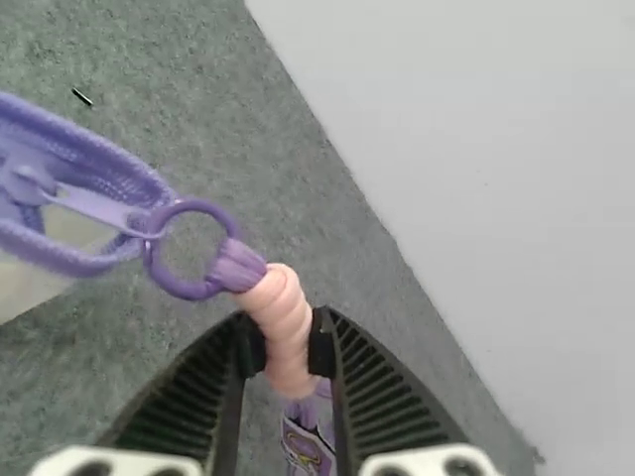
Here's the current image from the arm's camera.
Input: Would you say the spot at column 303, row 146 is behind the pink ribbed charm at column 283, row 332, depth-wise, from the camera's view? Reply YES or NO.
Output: YES
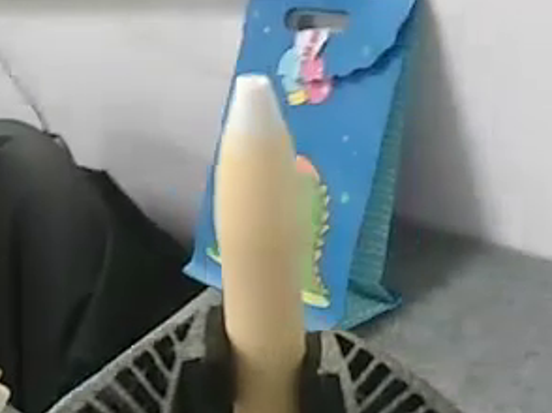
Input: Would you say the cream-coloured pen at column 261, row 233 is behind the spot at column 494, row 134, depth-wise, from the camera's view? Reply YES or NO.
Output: NO
